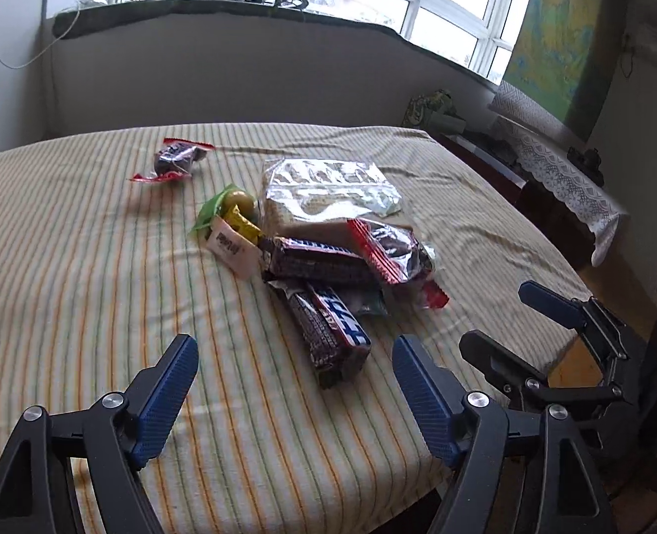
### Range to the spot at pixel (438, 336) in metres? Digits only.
0.189

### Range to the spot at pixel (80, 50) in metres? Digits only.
0.382

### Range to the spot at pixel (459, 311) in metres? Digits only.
0.211

